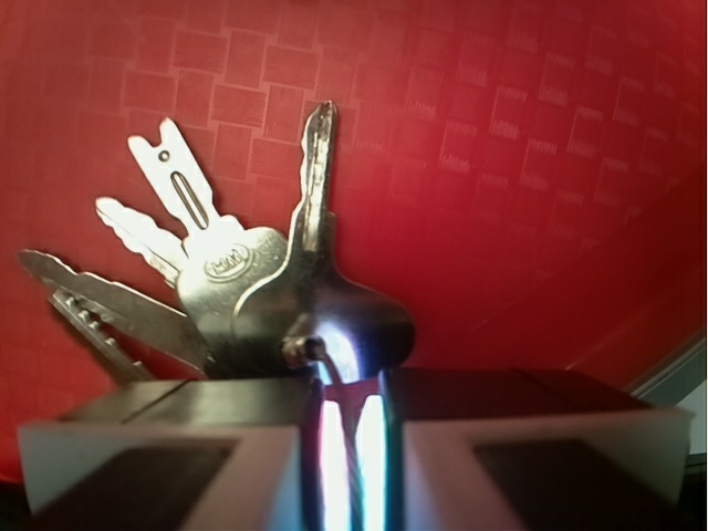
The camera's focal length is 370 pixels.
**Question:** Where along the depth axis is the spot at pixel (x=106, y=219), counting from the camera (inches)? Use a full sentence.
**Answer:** The range from the camera to the spot at pixel (x=106, y=219) is 2.7 in.

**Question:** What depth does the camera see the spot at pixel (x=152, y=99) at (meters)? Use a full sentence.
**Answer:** From the viewpoint of this photo, the spot at pixel (x=152, y=99) is 0.066 m away.

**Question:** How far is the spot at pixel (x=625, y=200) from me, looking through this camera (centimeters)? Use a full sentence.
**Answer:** The spot at pixel (x=625, y=200) sits 7.1 cm from the camera.

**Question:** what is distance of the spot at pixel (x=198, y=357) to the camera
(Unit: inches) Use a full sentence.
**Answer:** Looking through the camera, the spot at pixel (x=198, y=357) is about 2.9 in away.

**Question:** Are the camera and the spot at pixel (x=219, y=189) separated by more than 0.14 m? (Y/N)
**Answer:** N.

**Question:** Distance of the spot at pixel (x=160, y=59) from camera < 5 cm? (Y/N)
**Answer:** N.

